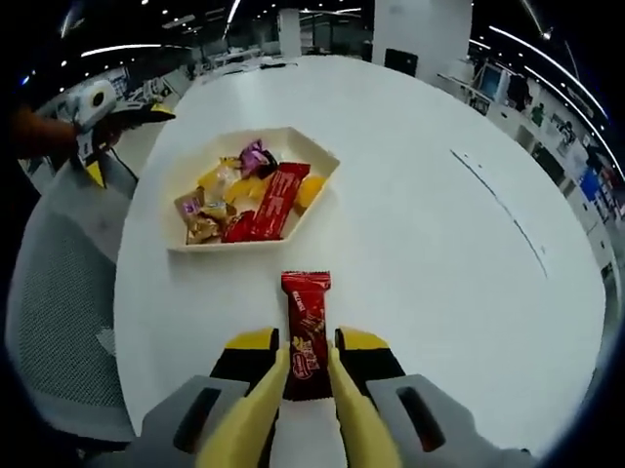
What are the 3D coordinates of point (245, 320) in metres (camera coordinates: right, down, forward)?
(-0.053, 0.068, 0.157)

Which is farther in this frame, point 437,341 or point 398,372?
point 437,341

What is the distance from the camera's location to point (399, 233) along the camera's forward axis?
20.0 centimetres

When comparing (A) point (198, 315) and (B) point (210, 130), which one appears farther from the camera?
(B) point (210, 130)

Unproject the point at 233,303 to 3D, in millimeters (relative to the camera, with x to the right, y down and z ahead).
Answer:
(-65, 56, 165)

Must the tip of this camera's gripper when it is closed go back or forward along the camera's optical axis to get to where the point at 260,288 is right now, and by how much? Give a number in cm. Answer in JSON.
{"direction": "forward", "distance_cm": 4.5}

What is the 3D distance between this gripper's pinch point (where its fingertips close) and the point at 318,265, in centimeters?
6.4

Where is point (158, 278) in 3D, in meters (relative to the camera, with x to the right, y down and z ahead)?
(-0.162, 0.043, 0.178)

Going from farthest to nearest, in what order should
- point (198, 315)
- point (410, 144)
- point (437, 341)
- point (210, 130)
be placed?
point (210, 130), point (410, 144), point (198, 315), point (437, 341)

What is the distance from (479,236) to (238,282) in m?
0.280

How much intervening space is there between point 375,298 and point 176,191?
26.6 centimetres

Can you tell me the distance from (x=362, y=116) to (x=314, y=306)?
0.390 m

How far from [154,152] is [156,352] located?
0.422 meters

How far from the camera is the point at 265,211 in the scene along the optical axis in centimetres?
18.5

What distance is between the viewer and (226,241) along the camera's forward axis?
0.589 ft

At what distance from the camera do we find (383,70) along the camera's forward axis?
2.579 feet

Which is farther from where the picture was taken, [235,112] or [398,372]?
[235,112]

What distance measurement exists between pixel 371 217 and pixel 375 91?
21.30 inches

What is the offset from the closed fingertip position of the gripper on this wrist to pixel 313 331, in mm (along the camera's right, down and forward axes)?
(-8, 8, 4)

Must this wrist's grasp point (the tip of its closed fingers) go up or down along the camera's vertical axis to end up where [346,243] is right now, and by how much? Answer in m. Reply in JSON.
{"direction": "up", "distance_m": 0.051}

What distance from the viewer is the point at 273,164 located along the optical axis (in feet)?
0.773

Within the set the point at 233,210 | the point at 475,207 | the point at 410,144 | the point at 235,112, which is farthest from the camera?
the point at 235,112

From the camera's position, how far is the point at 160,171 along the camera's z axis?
29.1cm

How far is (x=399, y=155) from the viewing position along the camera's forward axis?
28.1 centimetres

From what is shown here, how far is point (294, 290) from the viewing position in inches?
5.94

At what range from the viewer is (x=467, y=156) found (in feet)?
0.968

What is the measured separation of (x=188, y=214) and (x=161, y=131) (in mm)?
465
